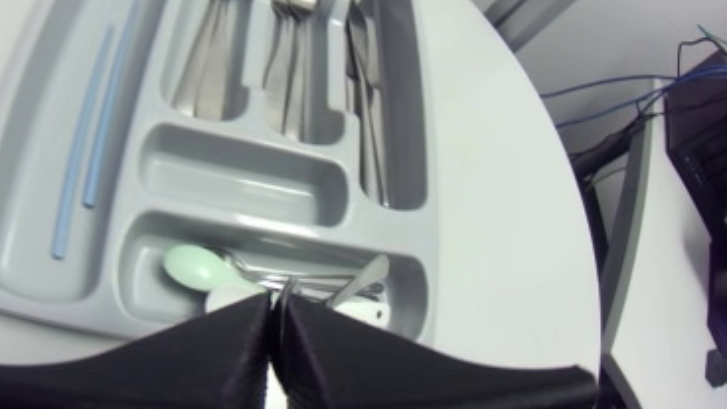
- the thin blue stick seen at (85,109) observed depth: 24.5 centimetres
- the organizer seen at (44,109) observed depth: 23.0 centimetres
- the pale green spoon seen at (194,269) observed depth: 23.3 centimetres
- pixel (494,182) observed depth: 41.8 centimetres
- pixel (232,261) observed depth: 25.1 centimetres
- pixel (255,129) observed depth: 25.6 centimetres
